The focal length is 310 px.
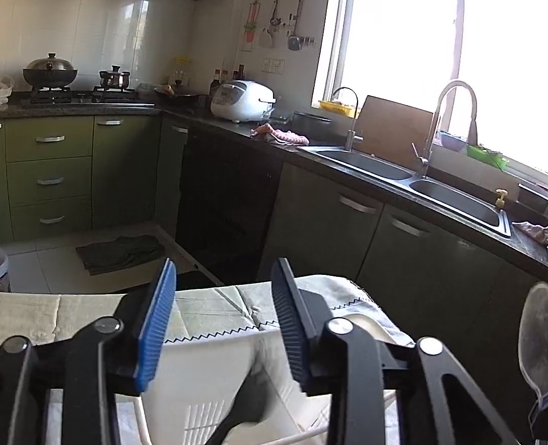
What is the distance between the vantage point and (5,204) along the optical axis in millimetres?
1092

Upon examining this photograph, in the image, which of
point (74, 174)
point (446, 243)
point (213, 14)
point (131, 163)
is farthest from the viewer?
point (213, 14)

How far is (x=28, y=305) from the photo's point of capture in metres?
0.280

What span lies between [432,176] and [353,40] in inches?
34.04

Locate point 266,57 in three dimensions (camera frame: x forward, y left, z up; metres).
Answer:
(1.696, 0.016, 0.994)

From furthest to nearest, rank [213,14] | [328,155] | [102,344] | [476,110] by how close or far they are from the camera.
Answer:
[213,14]
[328,155]
[476,110]
[102,344]

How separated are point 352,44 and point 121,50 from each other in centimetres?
148.3

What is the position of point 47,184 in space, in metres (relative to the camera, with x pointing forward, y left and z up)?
(1.235, 1.120, 0.166)

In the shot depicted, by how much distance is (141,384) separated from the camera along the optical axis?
0.219 feet

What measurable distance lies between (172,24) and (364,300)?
2250mm

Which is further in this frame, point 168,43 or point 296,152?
point 168,43

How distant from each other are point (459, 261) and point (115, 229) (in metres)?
1.727

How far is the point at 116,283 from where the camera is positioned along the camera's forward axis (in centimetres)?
136.7

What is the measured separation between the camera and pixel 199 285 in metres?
1.507

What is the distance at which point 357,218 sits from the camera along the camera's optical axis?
940 millimetres

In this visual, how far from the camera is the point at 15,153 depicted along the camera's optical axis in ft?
3.412

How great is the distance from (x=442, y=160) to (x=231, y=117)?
1.021 metres

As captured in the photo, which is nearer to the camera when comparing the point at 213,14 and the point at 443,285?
the point at 443,285

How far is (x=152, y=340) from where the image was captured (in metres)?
0.081

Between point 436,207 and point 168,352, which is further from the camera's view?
point 436,207

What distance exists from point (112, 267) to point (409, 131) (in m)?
1.584

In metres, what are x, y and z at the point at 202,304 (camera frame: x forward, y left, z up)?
(0.391, 0.091, -0.109)

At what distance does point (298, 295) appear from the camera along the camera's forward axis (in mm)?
99
